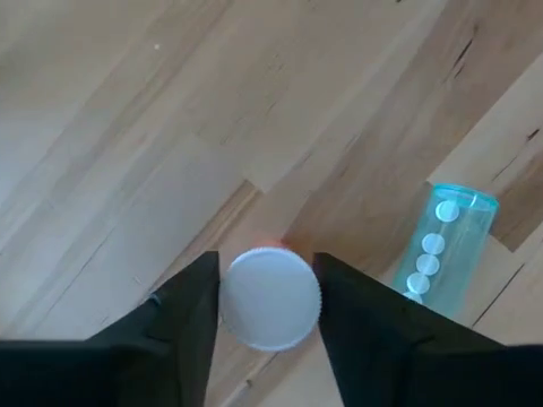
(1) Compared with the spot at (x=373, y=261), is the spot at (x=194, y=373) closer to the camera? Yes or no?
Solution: Yes
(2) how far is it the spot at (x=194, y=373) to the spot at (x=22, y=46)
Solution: 6.9 inches
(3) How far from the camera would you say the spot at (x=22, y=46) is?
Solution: 6.4 inches
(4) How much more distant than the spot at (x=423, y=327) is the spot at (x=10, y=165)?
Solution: 3.7 inches
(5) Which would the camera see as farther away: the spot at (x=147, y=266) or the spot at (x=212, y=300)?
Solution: The spot at (x=147, y=266)
